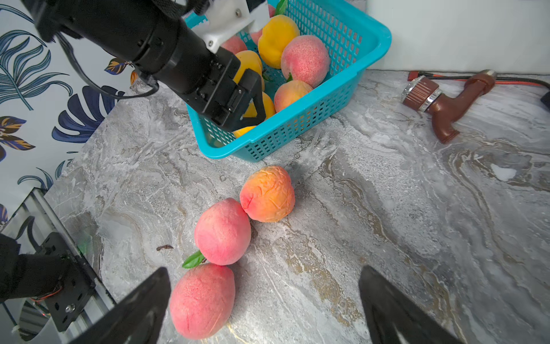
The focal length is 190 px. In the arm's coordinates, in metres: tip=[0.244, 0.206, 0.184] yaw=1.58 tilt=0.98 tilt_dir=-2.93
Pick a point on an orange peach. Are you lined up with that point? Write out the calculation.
Orange peach: at (293, 90)
Where the gripper would land if it went straight down: (306, 277)
Gap right in the image ~ 0.010 m, after correcting for the viewing angle (in raw pixels, the point is left of the landing spot)
Gap up in the image ~ 0.225 m
Image right, in the arm's axes = (cos(yaw), sin(yaw)) = (cos(1.58), sin(1.58)) = (-0.009, 1.000)
Image up, in the arm's axes = (-sin(yaw), cos(yaw)) = (-1.000, -0.009)
Move = gap right * image right + gap up * image up = 0.010 * (-0.009, 1.000) + 0.225 * (-1.000, -0.009) = (-0.225, 0.008) m
Target = tip + move = (0.244, 0.206) + (-0.225, 0.008) = (0.019, 0.214) m
Distance to move = sqrt((-0.225)**2 + 0.008**2) = 0.225 m
Lined up (within 0.02 m)? 0.225 >= 0.02, so no
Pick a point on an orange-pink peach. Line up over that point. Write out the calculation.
Orange-pink peach: at (222, 230)
Where the gripper would land if it went straight down: (306, 277)
Gap right in the image ~ -0.086 m
Gap up in the image ~ 0.046 m
Image right, in the arm's axes = (cos(yaw), sin(yaw)) = (cos(1.58), sin(1.58)) = (-0.009, 1.000)
Image up, in the arm's axes = (-sin(yaw), cos(yaw)) = (-1.000, -0.009)
Move = gap right * image right + gap up * image up = -0.086 * (-0.009, 1.000) + 0.046 * (-1.000, -0.009) = (-0.045, -0.086) m
Target = tip + move = (0.244, 0.206) + (-0.045, -0.086) = (0.199, 0.120) m
Distance to move = sqrt((-0.045)**2 + (-0.086)**2) = 0.097 m
Already lined up (within 0.02 m)? 0.097 >= 0.02, so no
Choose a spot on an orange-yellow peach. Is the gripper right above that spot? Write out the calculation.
Orange-yellow peach: at (268, 199)
Where the gripper would land if it went straight down: (306, 277)
Gap right in the image ~ -0.032 m
Gap up in the image ~ 0.078 m
Image right, in the arm's axes = (cos(yaw), sin(yaw)) = (cos(1.58), sin(1.58)) = (-0.009, 1.000)
Image up, in the arm's axes = (-sin(yaw), cos(yaw)) = (-1.000, -0.009)
Move = gap right * image right + gap up * image up = -0.032 * (-0.009, 1.000) + 0.078 * (-1.000, -0.009) = (-0.078, -0.033) m
Target = tip + move = (0.244, 0.206) + (-0.078, -0.033) = (0.166, 0.173) m
Distance to move = sqrt((-0.078)**2 + (-0.033)**2) = 0.085 m
Lined up (within 0.02 m)? 0.085 >= 0.02, so no
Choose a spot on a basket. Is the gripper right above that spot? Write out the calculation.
Basket: at (356, 38)
Where the gripper would land if it went straight down: (306, 277)
Gap right in the image ~ 0.101 m
Gap up in the image ~ 0.266 m
Image right, in the arm's axes = (cos(yaw), sin(yaw)) = (cos(1.58), sin(1.58)) = (-0.009, 1.000)
Image up, in the arm's axes = (-sin(yaw), cos(yaw)) = (-1.000, -0.009)
Move = gap right * image right + gap up * image up = 0.101 * (-0.009, 1.000) + 0.266 * (-1.000, -0.009) = (-0.267, 0.099) m
Target = tip + move = (0.244, 0.206) + (-0.267, 0.099) = (-0.023, 0.305) m
Distance to move = sqrt((-0.267)**2 + 0.099**2) = 0.285 m
Lined up (within 0.02 m)? 0.285 >= 0.02, so no
